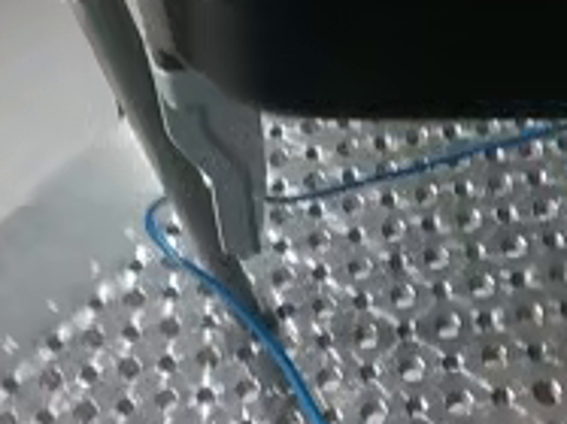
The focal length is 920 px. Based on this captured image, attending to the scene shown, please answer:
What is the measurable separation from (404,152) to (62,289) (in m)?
0.142

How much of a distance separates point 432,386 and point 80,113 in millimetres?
206

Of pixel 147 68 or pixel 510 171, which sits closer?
pixel 147 68

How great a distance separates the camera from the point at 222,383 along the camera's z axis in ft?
1.053

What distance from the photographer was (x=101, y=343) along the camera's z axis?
340mm

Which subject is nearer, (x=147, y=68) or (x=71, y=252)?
(x=147, y=68)

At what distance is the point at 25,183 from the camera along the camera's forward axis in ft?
1.302

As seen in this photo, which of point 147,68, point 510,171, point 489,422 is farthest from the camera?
point 510,171

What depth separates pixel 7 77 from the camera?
0.441 metres

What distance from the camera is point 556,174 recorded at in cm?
34.1

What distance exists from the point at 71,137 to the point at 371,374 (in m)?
0.178

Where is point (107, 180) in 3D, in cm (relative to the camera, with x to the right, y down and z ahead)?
(-7.2, -1.3, 38.4)

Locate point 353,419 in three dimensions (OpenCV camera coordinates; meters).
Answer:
(0.023, 0.068, 0.303)

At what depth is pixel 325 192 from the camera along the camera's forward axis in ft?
1.165

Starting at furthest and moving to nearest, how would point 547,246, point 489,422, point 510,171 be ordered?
point 510,171, point 547,246, point 489,422

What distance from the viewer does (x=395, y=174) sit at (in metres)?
0.352

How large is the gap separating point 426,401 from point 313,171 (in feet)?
0.350

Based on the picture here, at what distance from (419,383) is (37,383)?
0.136 metres

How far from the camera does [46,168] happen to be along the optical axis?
40.1 cm

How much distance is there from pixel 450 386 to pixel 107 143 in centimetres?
18.1

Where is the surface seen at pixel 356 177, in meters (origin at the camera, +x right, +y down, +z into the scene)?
(0.028, -0.014, 0.359)

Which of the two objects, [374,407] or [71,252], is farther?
[71,252]

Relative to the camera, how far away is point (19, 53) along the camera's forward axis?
1.477 ft
